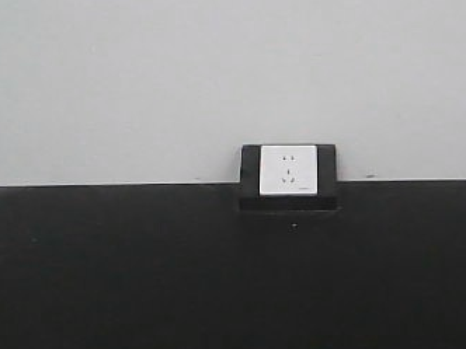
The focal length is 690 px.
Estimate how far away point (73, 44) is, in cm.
101.3
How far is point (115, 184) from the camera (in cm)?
109.8
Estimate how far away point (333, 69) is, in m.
1.041
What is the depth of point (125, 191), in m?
1.098
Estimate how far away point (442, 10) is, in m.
1.000
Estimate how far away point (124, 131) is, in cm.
106.2
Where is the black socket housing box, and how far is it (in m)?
(292, 177), 1.036 m
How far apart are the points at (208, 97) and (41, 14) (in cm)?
26.3
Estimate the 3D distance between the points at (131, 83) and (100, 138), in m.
0.109
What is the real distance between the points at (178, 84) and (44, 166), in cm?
26.5
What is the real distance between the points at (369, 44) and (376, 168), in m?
0.206
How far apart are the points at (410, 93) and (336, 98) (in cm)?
11.4
